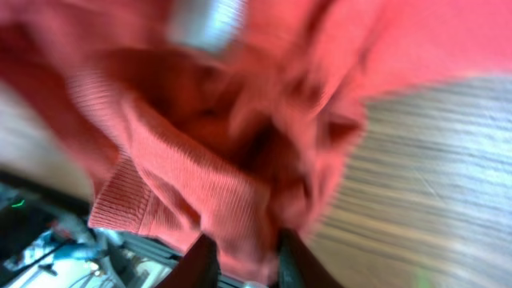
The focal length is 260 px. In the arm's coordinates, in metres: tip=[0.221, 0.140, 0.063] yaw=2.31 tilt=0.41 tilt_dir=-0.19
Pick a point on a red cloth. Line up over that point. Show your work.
Red cloth: pixel (164, 101)
Where the gripper would land: (285, 156)
Gap right in the image ≈ -0.074 m
Gap up in the image ≈ 0.014 m
Image right, in the arm's axes = (cos(yaw), sin(yaw)) = (cos(2.31), sin(2.31)) = (-0.674, 0.739)
Image up, in the arm's axes = (-sin(yaw), cos(yaw)) = (-0.739, -0.674)
Move = gap right × image right + gap up × image up = -0.074 × (-0.674, 0.739) + 0.014 × (-0.739, -0.674) = (0.040, -0.064) m
Target = tip + move = (0.221, 0.140) + (0.040, -0.064) = (0.261, 0.076) m
Length of the move = √(0.040² + (-0.064)²) = 0.075 m
Already lined up (within 0.02 m)? 0.075 ≥ 0.02, so no
